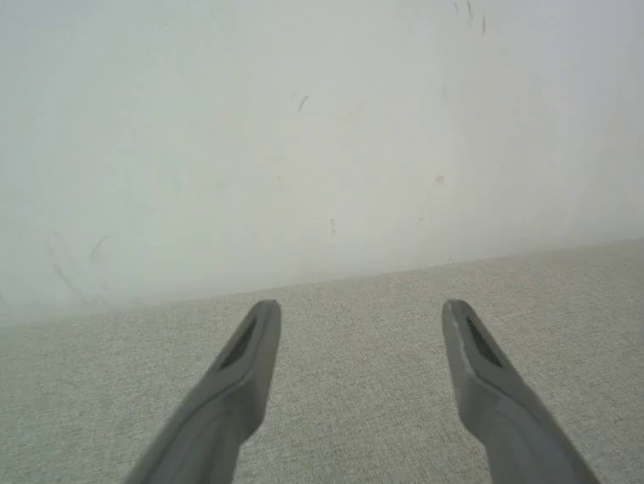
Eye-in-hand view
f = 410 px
I want to know how far the spot at (405, 177) is from the camera. In inches, please.
Maybe 18.0 in.
I want to know how far the spot at (152, 62) is from the camera. In inches, please.
Maybe 14.2 in.
I want to know how far the scuffed white wall located at (261, 130) is from the camera. In inches, please.
Maybe 15.9 in.
I want to know how far the spot at (350, 310) is from the camera. In inches, please.
Maybe 11.3 in.
I want to know how far the spot at (32, 51) is from the camera. In inches, please.
Maybe 13.4 in.
I want to know how far the spot at (496, 369) is from the camera. In inches, please.
Maybe 2.9 in.
